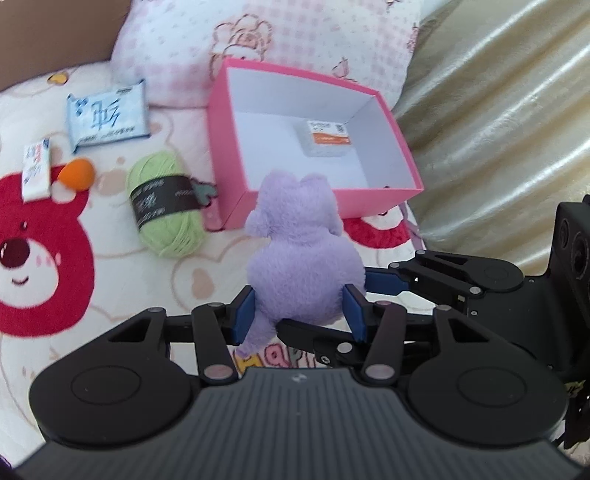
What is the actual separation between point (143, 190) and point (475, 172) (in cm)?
73.0

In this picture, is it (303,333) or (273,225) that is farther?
(273,225)

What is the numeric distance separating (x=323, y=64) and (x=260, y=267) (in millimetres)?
428

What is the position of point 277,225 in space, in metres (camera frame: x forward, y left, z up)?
(0.161, 0.012, 0.002)

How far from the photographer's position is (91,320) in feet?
0.73

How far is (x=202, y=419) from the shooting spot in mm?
43

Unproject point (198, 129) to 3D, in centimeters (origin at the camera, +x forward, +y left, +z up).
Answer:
(36.6, 14.4, 14.4)

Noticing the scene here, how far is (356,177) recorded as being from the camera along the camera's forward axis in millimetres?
483

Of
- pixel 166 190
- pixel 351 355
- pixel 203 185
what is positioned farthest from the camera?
pixel 203 185

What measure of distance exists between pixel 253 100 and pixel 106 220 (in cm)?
27.7

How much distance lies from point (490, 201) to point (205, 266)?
65.4 centimetres

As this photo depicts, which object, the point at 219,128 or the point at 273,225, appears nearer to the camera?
the point at 273,225

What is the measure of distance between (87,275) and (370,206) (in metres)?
0.39

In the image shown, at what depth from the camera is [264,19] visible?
1.088 feet

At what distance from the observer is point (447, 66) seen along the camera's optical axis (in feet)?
1.97

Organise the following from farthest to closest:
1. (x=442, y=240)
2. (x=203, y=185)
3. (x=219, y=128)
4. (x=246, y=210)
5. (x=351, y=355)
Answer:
(x=442, y=240), (x=203, y=185), (x=219, y=128), (x=246, y=210), (x=351, y=355)

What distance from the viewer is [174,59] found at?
29.9 cm

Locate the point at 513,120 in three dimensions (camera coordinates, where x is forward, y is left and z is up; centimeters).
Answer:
(49.2, -54.1, 27.0)

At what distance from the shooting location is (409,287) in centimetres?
16.7

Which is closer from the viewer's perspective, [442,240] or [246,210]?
[246,210]

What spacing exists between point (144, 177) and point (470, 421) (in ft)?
0.99

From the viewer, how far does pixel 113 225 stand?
0.898 feet

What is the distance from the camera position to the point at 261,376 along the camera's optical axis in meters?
0.06
